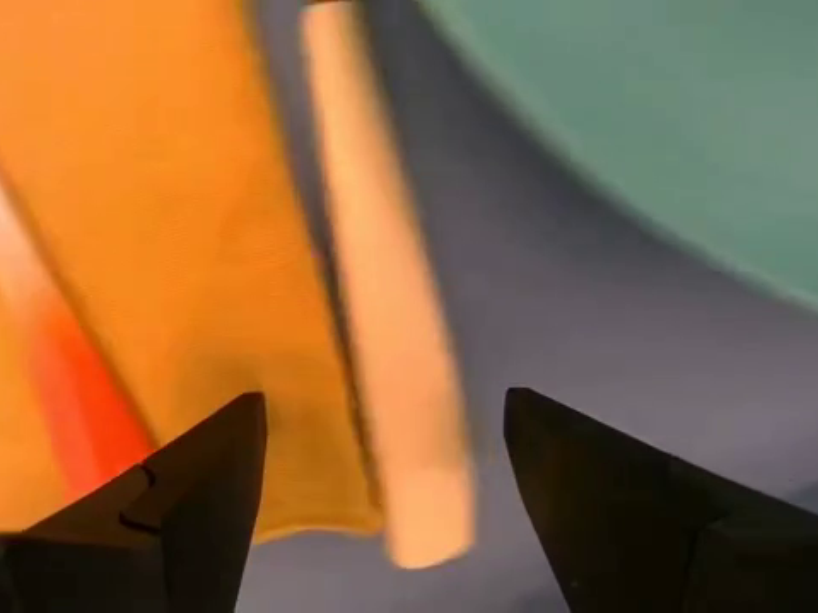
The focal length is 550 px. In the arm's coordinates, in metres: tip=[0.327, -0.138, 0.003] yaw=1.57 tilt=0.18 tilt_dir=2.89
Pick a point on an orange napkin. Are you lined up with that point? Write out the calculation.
Orange napkin: pixel (120, 221)
Where the gripper would land: (375, 396)
Error right in the picture ≈ -0.051 m
Error up in the picture ≈ 0.037 m
Picture right, in the arm's axes = (cos(yaw), sin(yaw)) = (cos(1.57), sin(1.57)) = (0.001, 1.000)
Picture up, in the arm's axes = (-sin(yaw), cos(yaw)) = (-1.000, 0.001)
Move = error right * picture right + error up * picture up = -0.051 * (0.001, 1.000) + 0.037 * (-1.000, 0.001) = (-0.037, -0.051) m
New position = tip + move = (0.327, -0.138) + (-0.037, -0.051) = (0.290, -0.189) m
Length of the move = sqrt((-0.037)^2 + (-0.051)^2) = 0.063 m
Lined up (within 0.02 m)? 0.063 >= 0.02, so no
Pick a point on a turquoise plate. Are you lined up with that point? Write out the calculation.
Turquoise plate: pixel (666, 116)
Where the gripper would land: (375, 396)
Error right in the picture ≈ 0.056 m
Error up in the picture ≈ 0.057 m
Picture right, in the arm's axes = (cos(yaw), sin(yaw)) = (cos(1.57), sin(1.57)) = (0.001, 1.000)
Picture up, in the arm's axes = (-sin(yaw), cos(yaw)) = (-1.000, 0.001)
Move = error right * picture right + error up * picture up = 0.056 * (0.001, 1.000) + 0.057 * (-1.000, 0.001) = (-0.057, 0.056) m
New position = tip + move = (0.327, -0.138) + (-0.057, 0.056) = (0.270, -0.082) m
Length of the move = sqrt((-0.057)^2 + 0.056^2) = 0.080 m
Lined up (within 0.02 m)? 0.080 >= 0.02, so no
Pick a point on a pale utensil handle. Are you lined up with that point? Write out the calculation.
Pale utensil handle: pixel (379, 340)
Where the gripper would land: (375, 396)
Error right in the picture ≈ 0.001 m
Error up in the picture ≈ 0.012 m
Picture right, in the arm's axes = (cos(yaw), sin(yaw)) = (cos(1.57), sin(1.57)) = (0.001, 1.000)
Picture up, in the arm's axes = (-sin(yaw), cos(yaw)) = (-1.000, 0.001)
Move = error right * picture right + error up * picture up = 0.001 * (0.001, 1.000) + 0.012 * (-1.000, 0.001) = (-0.012, 0.001) m
New position = tip + move = (0.327, -0.138) + (-0.012, 0.001) = (0.315, -0.137) m
Length of the move = sqrt((-0.012)^2 + 0.001^2) = 0.012 m
Lined up (within 0.02 m)? 0.012 < 0.02, so yes
